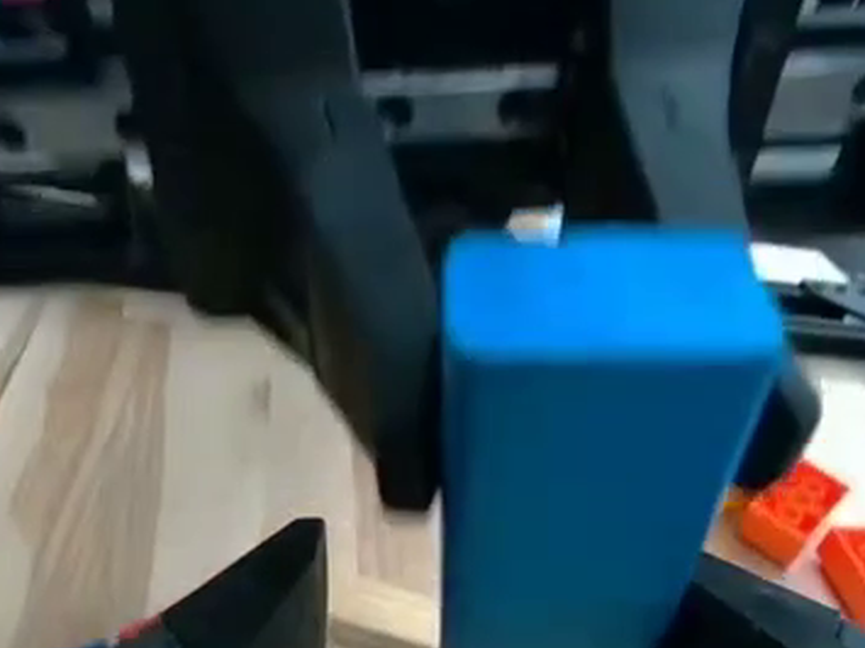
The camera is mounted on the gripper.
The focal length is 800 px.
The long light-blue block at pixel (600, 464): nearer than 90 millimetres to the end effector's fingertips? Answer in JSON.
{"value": true}
